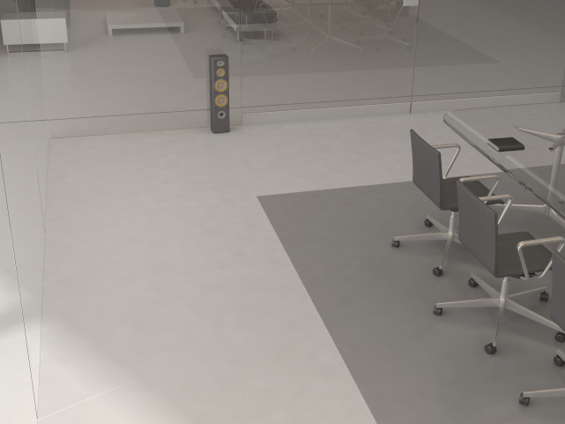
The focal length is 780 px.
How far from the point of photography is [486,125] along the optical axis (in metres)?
5.28

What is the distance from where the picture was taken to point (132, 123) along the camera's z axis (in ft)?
23.2

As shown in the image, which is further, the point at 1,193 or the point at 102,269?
the point at 102,269

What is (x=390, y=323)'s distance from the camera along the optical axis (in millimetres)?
4427

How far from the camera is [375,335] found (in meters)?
4.32

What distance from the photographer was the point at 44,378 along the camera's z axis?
157 inches

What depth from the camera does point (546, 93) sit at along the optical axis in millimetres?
8016

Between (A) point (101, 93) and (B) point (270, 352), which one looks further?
(A) point (101, 93)

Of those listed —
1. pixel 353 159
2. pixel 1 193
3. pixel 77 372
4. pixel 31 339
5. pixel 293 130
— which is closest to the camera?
pixel 1 193

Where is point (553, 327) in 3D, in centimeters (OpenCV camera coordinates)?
(149, 64, 427)

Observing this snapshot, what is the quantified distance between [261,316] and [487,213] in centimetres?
141

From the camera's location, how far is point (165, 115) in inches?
280

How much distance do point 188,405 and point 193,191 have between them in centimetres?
244

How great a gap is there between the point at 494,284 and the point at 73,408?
255 cm

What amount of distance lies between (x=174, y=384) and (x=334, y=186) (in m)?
2.58

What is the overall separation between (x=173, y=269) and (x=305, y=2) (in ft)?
10.3

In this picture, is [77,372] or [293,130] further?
[293,130]

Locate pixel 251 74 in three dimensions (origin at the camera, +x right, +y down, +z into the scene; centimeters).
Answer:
(-28, -126, 714)

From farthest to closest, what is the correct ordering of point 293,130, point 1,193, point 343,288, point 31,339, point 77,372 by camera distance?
point 293,130 > point 343,288 > point 77,372 > point 31,339 > point 1,193

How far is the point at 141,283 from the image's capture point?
480 cm

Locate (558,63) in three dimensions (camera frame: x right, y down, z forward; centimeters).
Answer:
(285, -154, 790)

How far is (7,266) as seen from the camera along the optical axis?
10.0ft

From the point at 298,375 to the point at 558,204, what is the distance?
65.3 inches
